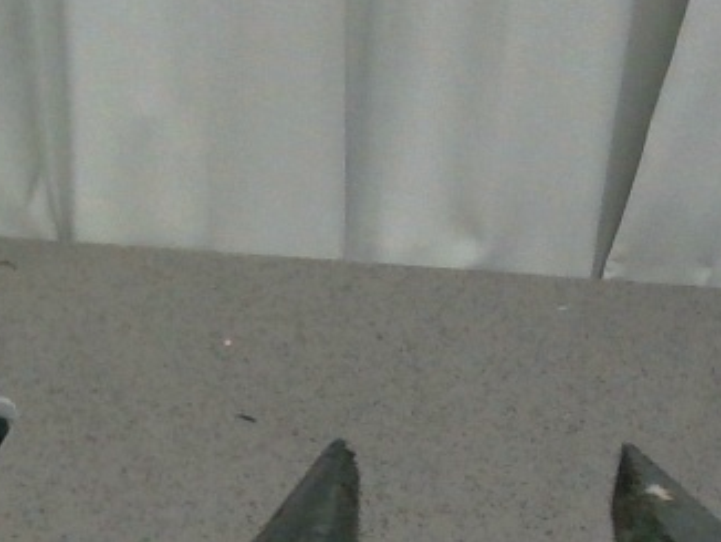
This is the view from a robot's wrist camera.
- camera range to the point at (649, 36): 58.8 cm
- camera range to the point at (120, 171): 65.2 cm
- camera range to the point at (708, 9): 55.1 cm
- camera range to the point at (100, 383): 54.0 cm
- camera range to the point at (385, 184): 65.0 cm
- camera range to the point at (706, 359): 58.3 cm
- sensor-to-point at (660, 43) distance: 59.0 cm
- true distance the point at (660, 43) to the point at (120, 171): 38.8 cm
